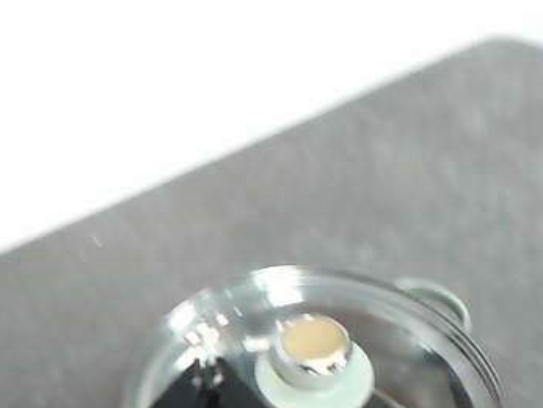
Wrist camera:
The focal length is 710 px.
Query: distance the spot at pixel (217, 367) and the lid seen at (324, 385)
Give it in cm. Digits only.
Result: 29.6
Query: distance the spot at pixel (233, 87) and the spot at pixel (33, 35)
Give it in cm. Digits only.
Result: 27.8
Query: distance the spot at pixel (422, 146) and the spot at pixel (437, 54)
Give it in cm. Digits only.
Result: 25.6
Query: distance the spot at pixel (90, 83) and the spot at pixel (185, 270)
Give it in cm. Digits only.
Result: 23.3
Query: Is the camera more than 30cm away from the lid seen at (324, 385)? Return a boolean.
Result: True
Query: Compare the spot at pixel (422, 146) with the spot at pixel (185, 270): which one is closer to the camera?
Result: spot at pixel (185, 270)
